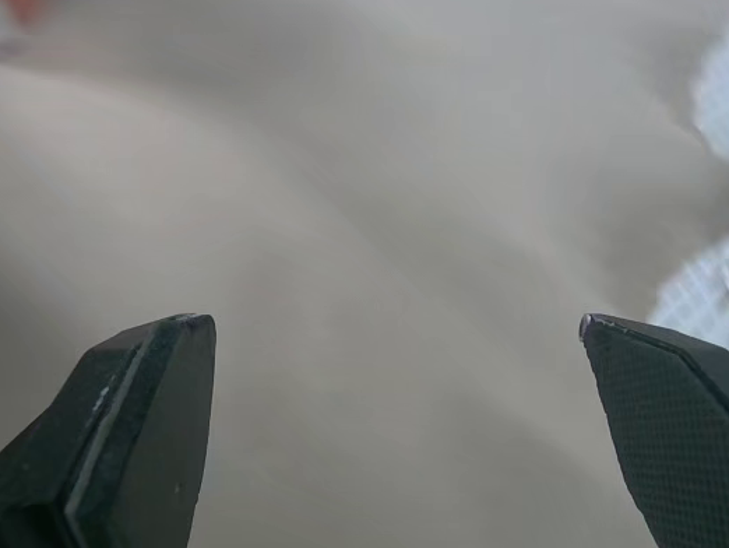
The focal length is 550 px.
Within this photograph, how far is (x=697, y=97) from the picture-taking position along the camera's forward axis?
20.2 centimetres

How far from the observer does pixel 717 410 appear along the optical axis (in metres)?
0.07

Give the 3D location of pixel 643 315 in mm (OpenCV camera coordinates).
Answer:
(77, 11, 153)

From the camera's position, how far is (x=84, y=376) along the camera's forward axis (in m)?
0.07

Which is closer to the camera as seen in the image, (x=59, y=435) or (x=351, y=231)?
(x=59, y=435)

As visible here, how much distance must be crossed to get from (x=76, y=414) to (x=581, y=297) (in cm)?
13.3

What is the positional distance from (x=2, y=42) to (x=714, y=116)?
287 millimetres

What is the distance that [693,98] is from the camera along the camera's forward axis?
0.20 metres

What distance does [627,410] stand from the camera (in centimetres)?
8.8

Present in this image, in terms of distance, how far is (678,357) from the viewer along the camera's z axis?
2.91 inches

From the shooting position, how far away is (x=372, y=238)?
0.17 m

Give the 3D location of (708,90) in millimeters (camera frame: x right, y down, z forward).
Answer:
(125, -67, 204)

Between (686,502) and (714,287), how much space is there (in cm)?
10.8

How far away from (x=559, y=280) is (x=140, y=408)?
0.414ft

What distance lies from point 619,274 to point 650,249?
0.049 feet

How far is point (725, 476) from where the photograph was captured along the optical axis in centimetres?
6.5

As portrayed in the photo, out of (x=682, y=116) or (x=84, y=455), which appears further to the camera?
(x=682, y=116)

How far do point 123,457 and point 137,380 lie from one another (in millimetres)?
11

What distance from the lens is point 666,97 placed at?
0.664 feet

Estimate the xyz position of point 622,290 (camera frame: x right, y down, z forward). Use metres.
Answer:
(0.073, 0.005, 0.158)
